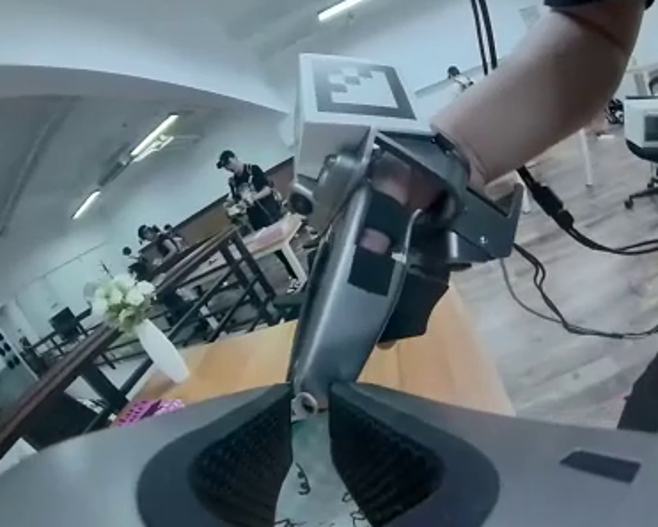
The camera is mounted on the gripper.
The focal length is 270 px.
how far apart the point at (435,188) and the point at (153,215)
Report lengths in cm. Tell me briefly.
I'd say 607 cm.
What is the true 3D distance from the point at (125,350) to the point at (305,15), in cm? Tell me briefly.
555 cm or so.
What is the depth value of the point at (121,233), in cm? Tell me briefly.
About 481 cm from the camera.
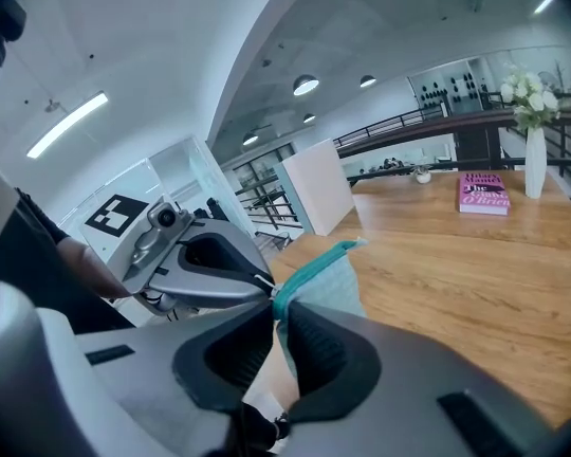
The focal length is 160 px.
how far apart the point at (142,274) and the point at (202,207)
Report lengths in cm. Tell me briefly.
I'd say 482 cm.
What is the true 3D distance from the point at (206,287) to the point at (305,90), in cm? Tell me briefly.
335 cm or so.
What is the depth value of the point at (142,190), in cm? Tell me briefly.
About 218 cm from the camera.
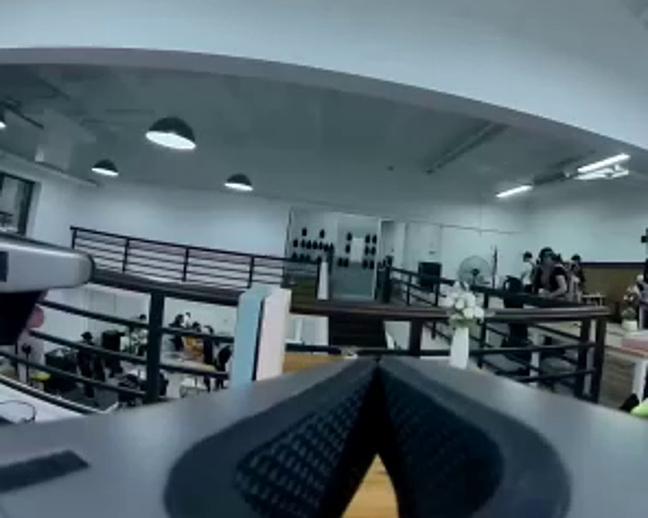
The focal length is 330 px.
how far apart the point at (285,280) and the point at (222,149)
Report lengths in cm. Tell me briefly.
I'd say 279 cm.
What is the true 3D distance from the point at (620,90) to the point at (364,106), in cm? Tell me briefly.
319 cm or so.
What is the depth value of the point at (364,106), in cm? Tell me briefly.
About 418 cm from the camera.
